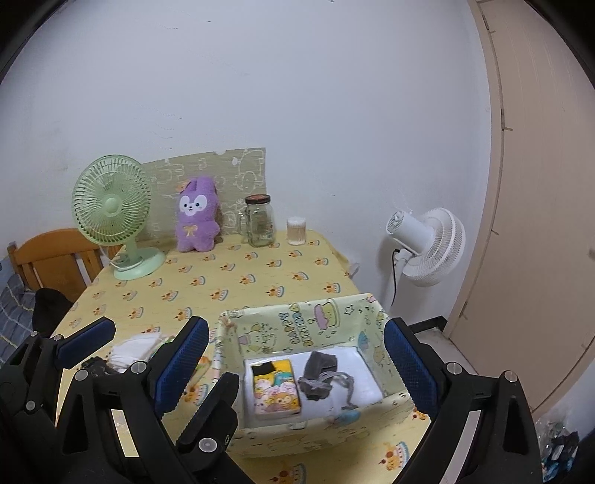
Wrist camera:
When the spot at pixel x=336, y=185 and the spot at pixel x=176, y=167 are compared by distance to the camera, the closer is the spot at pixel x=176, y=167.
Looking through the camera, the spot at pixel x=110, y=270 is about 52.5 centimetres away.
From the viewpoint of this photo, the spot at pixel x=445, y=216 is 64.4 centimetres away.
